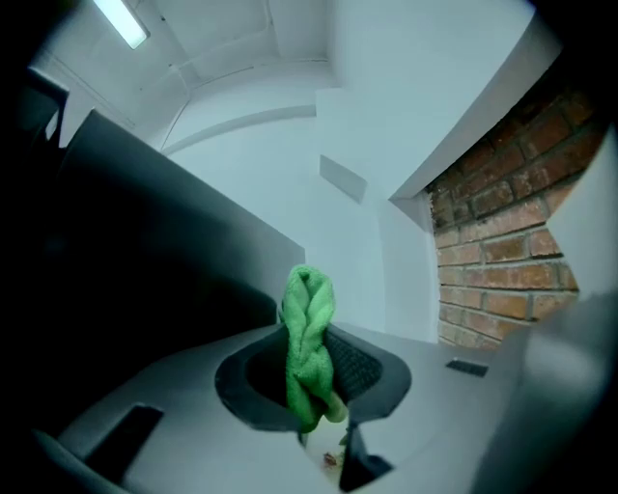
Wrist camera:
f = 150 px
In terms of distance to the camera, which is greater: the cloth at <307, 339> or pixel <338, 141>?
Pixel <338, 141>
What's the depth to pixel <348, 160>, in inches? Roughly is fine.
Roughly 19in
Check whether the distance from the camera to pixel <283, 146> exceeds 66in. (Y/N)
N
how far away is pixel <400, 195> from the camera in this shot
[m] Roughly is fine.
Roughly 0.42m
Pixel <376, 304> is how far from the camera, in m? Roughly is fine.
Roughly 0.53m
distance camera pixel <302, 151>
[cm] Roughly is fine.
Roughly 69cm
